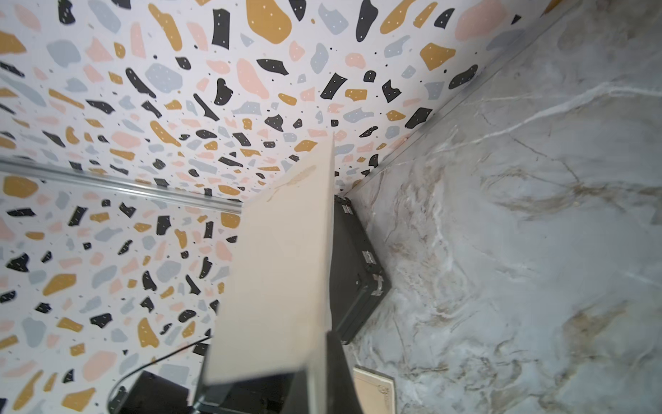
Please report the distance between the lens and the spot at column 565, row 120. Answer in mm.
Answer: 279 millimetres
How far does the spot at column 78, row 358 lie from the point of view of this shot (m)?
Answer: 0.545 metres
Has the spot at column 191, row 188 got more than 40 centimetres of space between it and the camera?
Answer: Yes
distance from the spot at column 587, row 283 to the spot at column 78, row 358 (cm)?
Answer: 92.5 centimetres
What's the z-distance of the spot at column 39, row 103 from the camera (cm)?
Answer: 44.8 centimetres
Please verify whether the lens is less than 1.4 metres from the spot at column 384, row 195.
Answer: Yes
